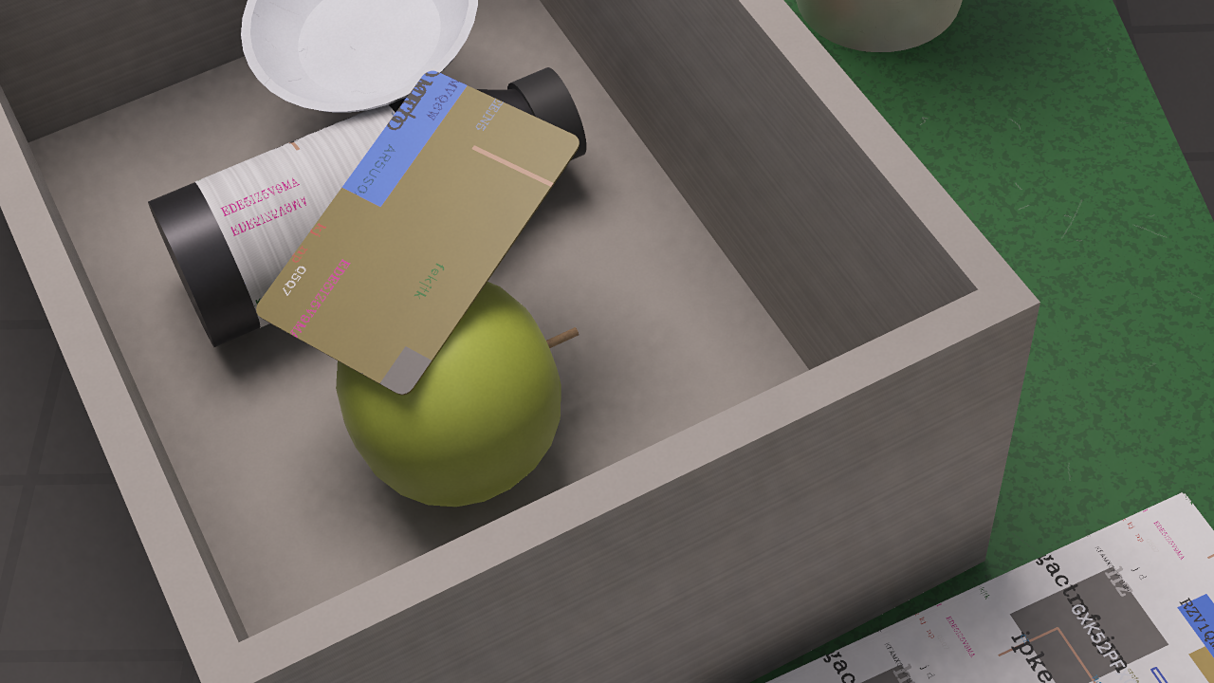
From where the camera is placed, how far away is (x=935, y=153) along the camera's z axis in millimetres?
596

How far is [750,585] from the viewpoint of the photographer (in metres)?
0.447

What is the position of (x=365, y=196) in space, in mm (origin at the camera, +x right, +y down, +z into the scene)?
(-66, -40, 503)

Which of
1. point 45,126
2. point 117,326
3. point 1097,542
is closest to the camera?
point 1097,542

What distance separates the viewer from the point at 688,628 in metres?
0.448

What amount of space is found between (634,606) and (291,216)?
178 mm

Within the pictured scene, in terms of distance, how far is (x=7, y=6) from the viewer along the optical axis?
577mm

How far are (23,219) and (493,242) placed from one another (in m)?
0.120

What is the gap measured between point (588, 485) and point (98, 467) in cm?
21.6

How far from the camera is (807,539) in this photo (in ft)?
1.455

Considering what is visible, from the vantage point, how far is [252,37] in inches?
22.51

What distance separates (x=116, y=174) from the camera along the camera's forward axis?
0.610 meters

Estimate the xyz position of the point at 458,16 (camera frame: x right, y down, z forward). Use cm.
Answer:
(-4.6, -10.1, 57.1)

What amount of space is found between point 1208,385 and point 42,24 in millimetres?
380

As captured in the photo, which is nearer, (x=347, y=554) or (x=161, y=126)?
(x=347, y=554)

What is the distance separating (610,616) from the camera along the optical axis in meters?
0.423

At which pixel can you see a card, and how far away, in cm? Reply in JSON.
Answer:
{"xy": [417, 230], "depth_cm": 49.5}

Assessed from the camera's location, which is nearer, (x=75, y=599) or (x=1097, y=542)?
(x=1097, y=542)
